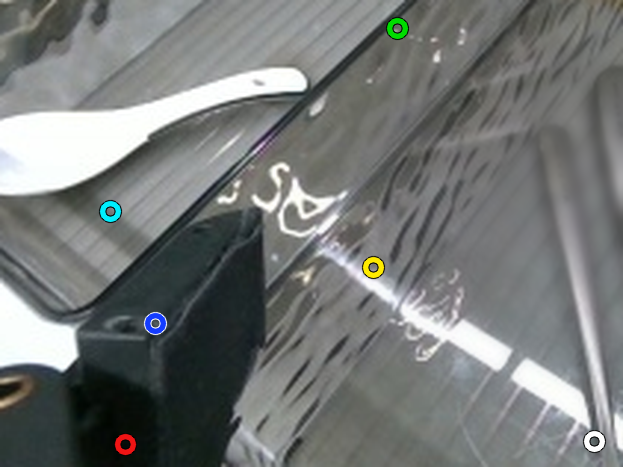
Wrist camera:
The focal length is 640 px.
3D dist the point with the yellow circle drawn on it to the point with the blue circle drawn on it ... 127mm
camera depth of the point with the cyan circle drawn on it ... 273mm
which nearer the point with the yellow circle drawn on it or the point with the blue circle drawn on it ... the point with the blue circle drawn on it
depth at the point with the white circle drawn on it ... 187mm
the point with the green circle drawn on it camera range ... 197mm
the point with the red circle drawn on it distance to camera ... 71mm
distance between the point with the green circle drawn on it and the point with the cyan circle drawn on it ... 141mm
